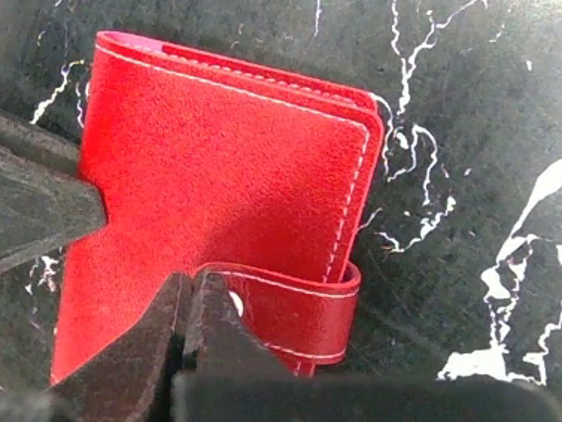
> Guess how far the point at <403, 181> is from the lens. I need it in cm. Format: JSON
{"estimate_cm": 15.8}
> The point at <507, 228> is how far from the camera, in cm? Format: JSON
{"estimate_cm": 15.3}
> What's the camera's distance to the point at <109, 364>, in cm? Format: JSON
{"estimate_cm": 8.7}
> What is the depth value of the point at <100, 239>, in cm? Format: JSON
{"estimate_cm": 17.0}
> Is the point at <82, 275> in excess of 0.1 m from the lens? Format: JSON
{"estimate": true}
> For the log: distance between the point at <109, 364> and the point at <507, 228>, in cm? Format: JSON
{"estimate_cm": 10.1}
